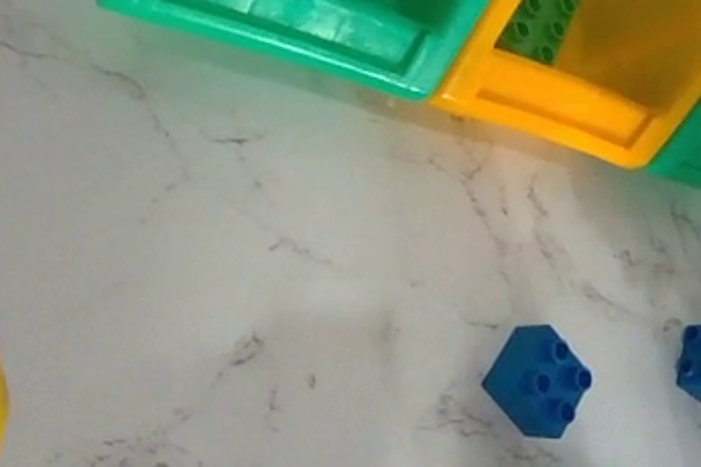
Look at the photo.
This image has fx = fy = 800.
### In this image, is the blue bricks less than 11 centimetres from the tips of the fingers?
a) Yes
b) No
b)

